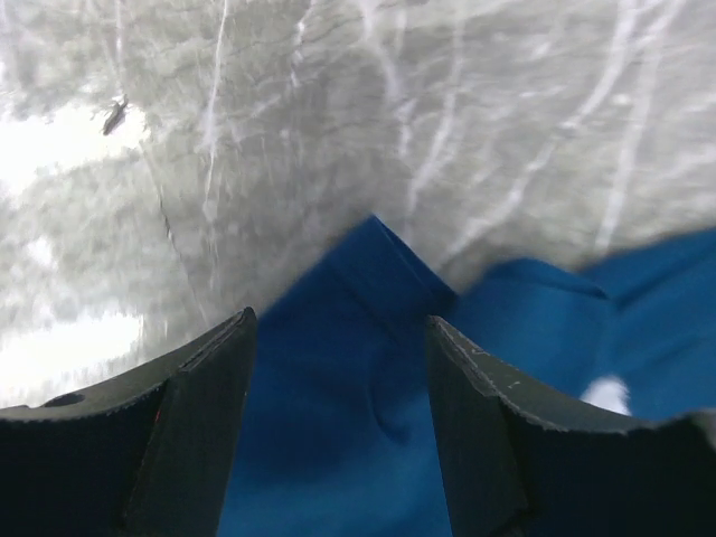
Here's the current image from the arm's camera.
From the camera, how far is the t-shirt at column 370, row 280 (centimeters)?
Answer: 17.7 centimeters
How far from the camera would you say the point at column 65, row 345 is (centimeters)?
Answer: 14.9 centimeters
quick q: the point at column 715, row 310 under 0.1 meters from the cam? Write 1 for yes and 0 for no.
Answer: 0
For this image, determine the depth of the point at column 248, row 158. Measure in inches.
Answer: 5.9 inches
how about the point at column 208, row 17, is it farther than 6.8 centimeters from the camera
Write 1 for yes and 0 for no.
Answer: 1
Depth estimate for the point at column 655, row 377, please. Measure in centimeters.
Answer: 23.2 centimeters
